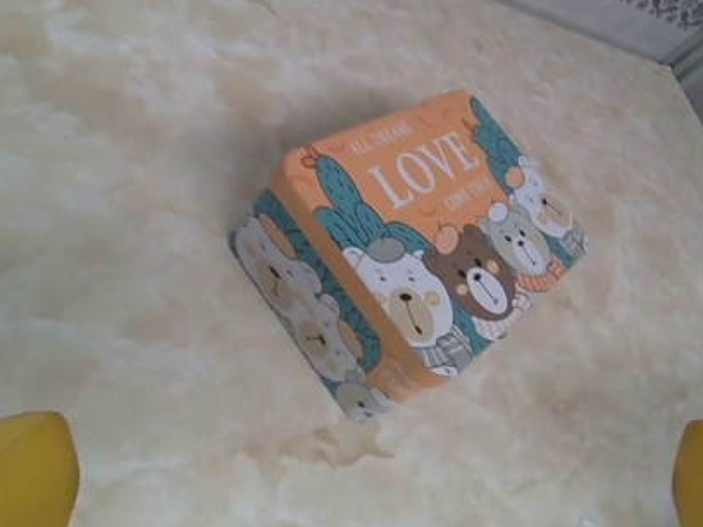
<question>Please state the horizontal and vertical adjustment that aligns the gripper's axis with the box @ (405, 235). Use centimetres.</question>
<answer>right: 1.5 centimetres / down: 8.6 centimetres</answer>
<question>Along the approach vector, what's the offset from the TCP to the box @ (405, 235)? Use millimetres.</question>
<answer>222 millimetres</answer>
